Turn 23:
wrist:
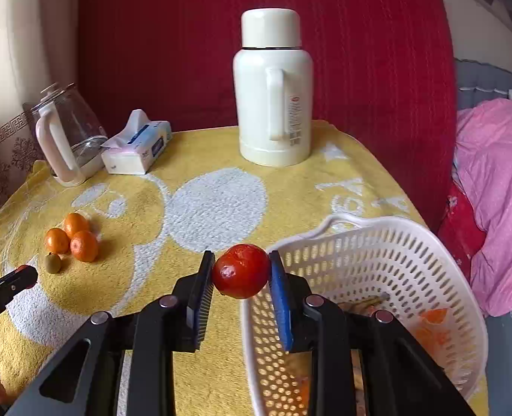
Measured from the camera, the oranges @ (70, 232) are 0.24 m away.
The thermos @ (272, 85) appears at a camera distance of 0.25 m.
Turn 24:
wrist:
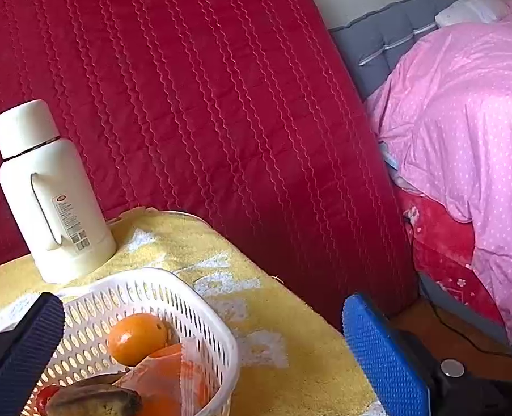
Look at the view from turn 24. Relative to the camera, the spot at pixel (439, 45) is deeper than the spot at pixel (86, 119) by 0.28 m.
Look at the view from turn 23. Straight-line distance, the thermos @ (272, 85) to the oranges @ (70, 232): 0.33 m.
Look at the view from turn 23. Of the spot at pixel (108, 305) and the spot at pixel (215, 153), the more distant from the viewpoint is the spot at pixel (215, 153).
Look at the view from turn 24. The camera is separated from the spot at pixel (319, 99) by 1.07 m.
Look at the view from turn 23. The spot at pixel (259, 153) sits 0.36 m from the camera.
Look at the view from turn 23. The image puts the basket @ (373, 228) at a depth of 0.17 m.
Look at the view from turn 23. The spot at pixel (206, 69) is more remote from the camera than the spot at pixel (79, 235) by 0.52 m.
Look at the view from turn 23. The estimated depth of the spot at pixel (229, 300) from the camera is 0.20 m.
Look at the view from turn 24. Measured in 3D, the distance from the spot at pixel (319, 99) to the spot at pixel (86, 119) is 0.72 m.
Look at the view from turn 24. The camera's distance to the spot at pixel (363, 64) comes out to 1.34 m.
